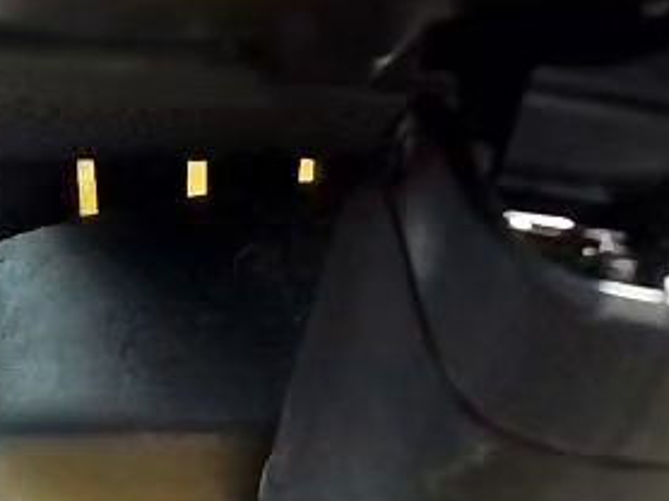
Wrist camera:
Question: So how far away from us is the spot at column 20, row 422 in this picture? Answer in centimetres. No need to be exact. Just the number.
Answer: 8

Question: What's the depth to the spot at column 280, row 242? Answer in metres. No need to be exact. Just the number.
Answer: 0.08

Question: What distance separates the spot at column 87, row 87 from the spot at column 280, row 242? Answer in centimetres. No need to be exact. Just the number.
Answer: 3

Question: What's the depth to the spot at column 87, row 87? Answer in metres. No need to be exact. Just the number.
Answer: 0.06

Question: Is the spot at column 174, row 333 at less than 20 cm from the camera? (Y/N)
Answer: Y.

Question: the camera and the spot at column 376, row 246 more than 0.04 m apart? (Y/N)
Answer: Y.

